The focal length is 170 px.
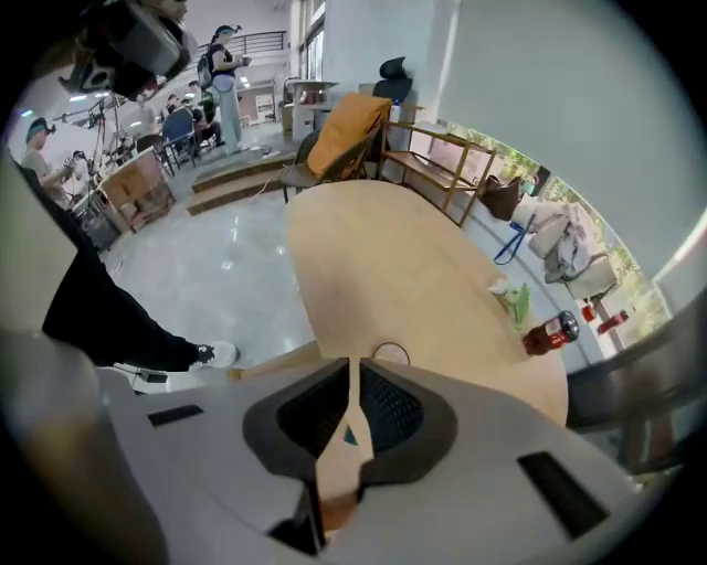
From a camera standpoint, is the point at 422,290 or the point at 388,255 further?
the point at 388,255

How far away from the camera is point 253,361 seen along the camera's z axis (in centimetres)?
60.6

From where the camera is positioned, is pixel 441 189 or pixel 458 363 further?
pixel 441 189

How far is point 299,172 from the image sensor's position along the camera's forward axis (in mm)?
793

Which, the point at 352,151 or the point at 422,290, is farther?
the point at 352,151

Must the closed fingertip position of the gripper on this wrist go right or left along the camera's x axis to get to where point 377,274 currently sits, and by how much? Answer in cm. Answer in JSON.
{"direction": "right", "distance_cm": 5.5}

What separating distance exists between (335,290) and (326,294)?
18 mm

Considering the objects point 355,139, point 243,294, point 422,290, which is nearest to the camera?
point 422,290

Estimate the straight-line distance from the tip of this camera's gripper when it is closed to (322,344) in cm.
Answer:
15.8

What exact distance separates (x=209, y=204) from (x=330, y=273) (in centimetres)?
170.4

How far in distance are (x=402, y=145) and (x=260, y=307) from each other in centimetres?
152.9

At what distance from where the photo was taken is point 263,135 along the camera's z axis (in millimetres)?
1847

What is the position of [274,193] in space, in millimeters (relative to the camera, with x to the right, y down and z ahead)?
(-748, -810, 1388)

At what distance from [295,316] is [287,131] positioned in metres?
3.265

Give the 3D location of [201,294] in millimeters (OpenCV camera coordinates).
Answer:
(-861, 84, 748)

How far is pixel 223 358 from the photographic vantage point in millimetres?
572

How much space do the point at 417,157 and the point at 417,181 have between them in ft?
0.657

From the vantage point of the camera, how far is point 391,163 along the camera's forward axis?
1.297 m

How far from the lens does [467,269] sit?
36.7 cm

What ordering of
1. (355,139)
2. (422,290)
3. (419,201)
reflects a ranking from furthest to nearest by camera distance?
(355,139), (419,201), (422,290)

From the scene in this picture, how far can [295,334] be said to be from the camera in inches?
27.39

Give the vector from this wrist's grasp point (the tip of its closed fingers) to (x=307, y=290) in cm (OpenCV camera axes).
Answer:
(-7.9, -3.1, 19.9)

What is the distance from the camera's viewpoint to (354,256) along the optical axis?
0.364 m

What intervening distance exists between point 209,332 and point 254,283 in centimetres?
34.6

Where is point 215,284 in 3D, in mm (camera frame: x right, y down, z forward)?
(-789, 28, 796)

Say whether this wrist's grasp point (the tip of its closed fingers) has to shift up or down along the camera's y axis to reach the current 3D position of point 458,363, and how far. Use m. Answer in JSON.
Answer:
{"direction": "down", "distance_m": 0.092}

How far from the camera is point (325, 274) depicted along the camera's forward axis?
331mm
